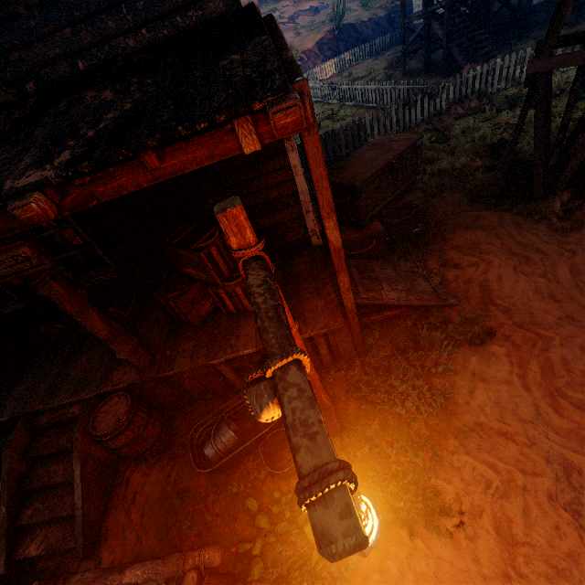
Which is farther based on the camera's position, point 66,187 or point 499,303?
point 499,303

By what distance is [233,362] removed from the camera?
14.2ft

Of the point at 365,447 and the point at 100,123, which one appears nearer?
the point at 100,123

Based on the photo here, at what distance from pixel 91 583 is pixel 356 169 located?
6.42 metres

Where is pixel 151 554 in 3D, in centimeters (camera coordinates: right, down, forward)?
(-171, 317, 354)

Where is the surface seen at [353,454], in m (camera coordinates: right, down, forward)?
(0.76, 2.04, 3.67)

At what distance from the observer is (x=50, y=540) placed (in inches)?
150

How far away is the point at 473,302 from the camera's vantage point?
14.7ft

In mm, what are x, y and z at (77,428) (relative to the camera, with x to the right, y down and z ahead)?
(-2961, 1867, 4023)

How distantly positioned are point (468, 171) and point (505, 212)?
230 cm

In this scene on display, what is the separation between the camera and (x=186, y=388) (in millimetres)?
4598

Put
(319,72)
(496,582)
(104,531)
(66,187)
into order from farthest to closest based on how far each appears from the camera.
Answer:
(319,72) > (104,531) > (496,582) > (66,187)

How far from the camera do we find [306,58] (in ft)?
77.2

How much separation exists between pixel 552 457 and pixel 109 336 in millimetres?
5273

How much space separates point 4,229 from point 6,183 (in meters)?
0.52

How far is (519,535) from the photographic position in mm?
2783

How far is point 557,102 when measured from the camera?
8672mm

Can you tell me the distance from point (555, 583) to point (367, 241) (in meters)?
4.76

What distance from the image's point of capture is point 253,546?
3.17 meters

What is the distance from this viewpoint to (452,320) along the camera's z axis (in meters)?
4.42

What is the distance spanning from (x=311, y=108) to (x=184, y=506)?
4769 mm

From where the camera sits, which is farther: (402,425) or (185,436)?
(185,436)

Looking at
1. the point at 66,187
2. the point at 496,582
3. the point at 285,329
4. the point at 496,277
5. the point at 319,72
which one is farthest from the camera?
the point at 319,72
